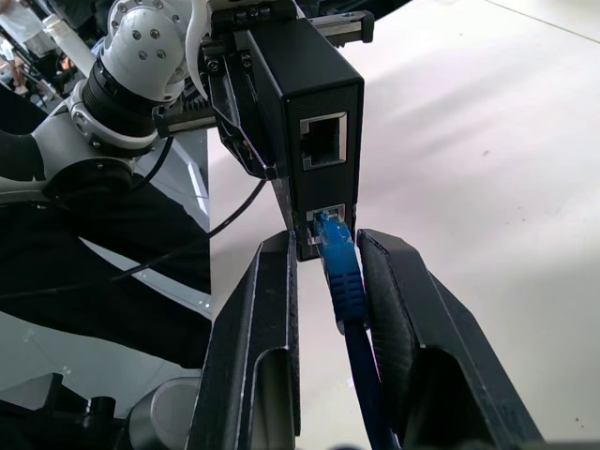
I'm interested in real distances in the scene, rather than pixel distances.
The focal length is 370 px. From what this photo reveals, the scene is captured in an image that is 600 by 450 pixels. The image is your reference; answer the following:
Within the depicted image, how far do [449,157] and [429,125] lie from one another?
50 mm

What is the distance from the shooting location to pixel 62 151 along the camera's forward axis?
9.79 inches

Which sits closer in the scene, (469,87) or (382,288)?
(382,288)

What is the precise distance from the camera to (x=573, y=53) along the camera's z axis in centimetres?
29.5

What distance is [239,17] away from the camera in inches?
4.93

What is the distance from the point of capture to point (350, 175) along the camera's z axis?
0.102 m

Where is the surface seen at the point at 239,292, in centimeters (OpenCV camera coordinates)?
(-1.1, 1.3, 7.2)

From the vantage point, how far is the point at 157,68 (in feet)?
0.705

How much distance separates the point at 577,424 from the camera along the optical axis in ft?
0.516

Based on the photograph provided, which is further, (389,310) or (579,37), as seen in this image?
(579,37)

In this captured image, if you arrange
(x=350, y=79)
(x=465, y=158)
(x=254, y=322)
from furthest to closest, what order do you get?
(x=465, y=158) → (x=350, y=79) → (x=254, y=322)

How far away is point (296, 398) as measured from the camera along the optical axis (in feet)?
0.214

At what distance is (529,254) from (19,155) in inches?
13.00

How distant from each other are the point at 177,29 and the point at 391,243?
0.180 m

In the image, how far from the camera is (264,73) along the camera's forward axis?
0.322ft

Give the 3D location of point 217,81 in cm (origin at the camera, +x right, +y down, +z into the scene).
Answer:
(-2.8, -5.1, 13.2)

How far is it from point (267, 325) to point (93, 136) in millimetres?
239

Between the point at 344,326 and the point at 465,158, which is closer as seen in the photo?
the point at 344,326

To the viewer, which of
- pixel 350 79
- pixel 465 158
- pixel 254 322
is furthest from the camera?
pixel 465 158

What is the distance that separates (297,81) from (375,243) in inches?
1.68

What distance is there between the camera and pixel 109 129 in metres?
0.245

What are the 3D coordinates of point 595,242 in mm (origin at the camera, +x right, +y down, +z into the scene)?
(166, 10, 201)

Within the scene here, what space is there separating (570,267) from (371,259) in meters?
0.177
